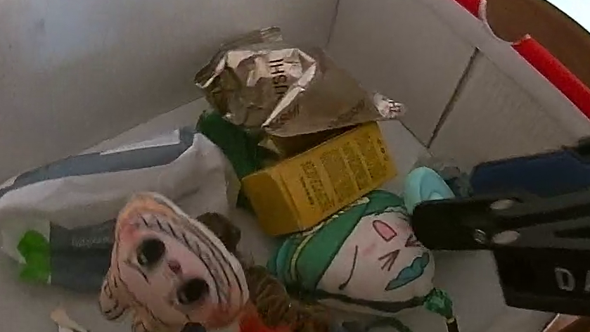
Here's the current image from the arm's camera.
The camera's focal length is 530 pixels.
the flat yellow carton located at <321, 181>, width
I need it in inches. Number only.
1.2
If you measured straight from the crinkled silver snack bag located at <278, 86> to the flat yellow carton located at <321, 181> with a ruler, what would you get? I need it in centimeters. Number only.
4.5
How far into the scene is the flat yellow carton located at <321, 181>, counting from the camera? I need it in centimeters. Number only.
23.0
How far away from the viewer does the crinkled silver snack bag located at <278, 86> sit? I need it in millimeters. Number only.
225
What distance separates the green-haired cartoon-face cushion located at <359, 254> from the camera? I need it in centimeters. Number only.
21.0
